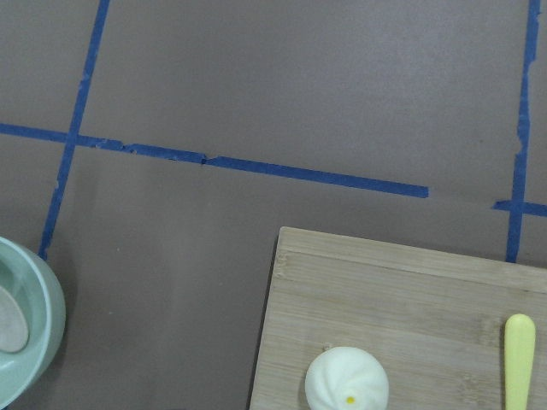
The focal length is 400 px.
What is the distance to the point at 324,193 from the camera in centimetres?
34.2

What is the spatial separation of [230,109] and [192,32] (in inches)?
3.41

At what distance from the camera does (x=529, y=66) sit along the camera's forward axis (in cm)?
34.5

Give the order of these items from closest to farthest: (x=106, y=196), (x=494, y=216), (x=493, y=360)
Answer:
(x=493, y=360), (x=494, y=216), (x=106, y=196)

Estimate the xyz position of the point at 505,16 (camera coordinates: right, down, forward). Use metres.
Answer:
(0.207, -0.168, 0.353)

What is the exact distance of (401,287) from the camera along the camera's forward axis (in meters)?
0.311

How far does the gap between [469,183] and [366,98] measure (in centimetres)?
11.4

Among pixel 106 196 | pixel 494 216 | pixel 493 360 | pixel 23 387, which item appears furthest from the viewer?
pixel 106 196

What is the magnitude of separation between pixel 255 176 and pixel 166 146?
0.086 metres

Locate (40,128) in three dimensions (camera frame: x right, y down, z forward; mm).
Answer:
(-220, -71, 371)

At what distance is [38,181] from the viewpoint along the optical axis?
363mm

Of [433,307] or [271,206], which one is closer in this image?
[433,307]

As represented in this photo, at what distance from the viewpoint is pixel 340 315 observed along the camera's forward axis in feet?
1.022

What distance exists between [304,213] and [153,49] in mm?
212

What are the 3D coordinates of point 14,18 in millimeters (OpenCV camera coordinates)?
(-259, -185, 391)

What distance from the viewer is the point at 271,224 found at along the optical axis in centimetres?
34.2

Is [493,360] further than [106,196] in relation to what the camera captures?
No

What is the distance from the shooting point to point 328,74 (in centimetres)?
35.8

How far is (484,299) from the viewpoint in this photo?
30.5 cm

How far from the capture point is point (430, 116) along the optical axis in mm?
345

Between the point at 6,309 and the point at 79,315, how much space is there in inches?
2.24

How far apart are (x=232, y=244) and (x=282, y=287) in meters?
0.059
